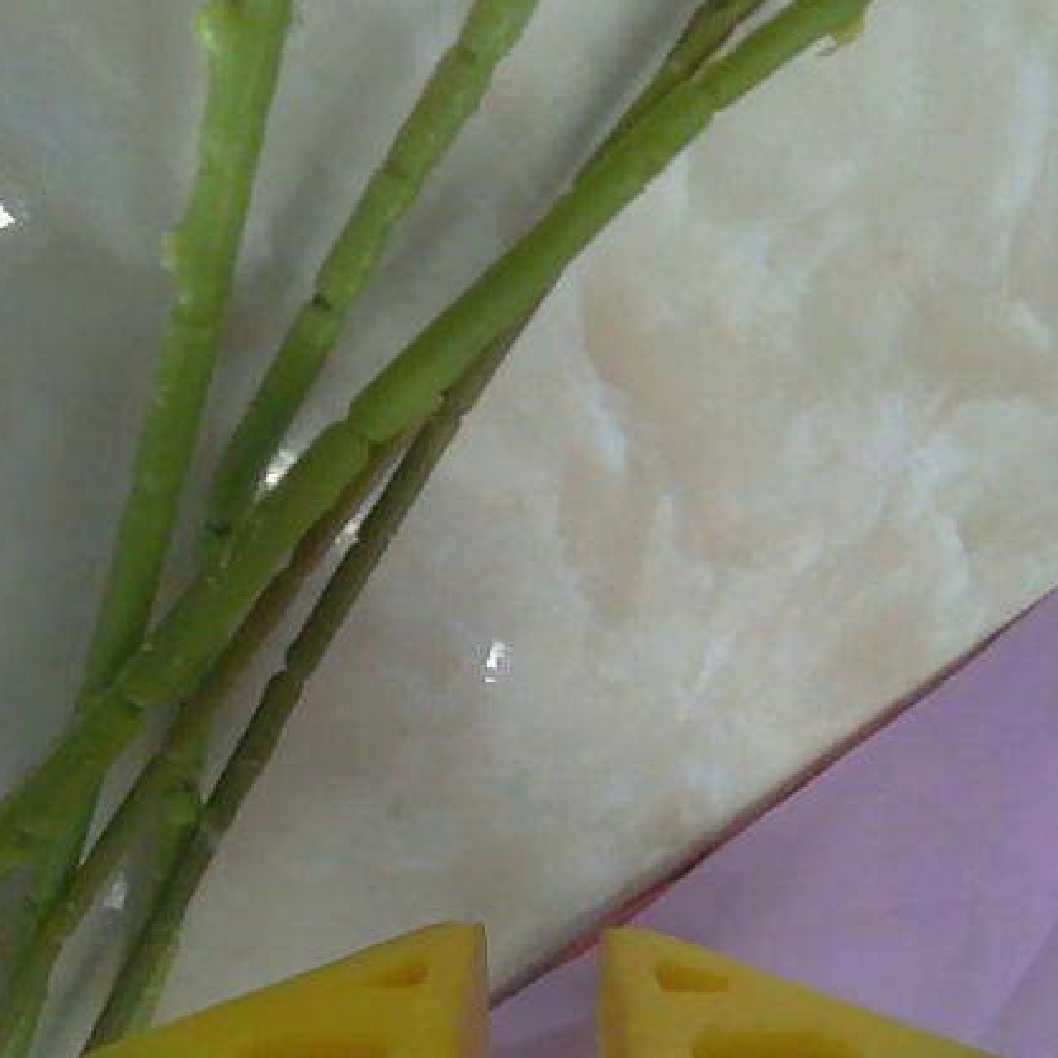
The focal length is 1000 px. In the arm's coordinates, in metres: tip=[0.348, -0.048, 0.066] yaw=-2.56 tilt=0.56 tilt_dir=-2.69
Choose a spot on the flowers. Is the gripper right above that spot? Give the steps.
Flowers: at (364, 412)
Spot straight below the gripper: (333, 695)
Gap right in the image ≈ 0.001 m
Gap up in the image ≈ 0.044 m
Image right, in the arm's axes = (cos(yaw), sin(yaw)) = (cos(-2.56), sin(-2.56)) = (-0.836, -0.549)
Image up, in the arm's axes = (-sin(yaw), cos(yaw)) = (0.549, -0.836)
Move = gap right * image right + gap up * image up = 0.001 * (-0.836, -0.549) + 0.044 * (0.549, -0.836) = (0.023, -0.037) m
Target = tip + move = (0.348, -0.048) + (0.023, -0.037) = (0.371, -0.085) m
Length of the move = sqrt(0.023^2 + (-0.037)^2) = 0.044 m
Lined up (within 0.02 m)? 0.044 >= 0.02, so no
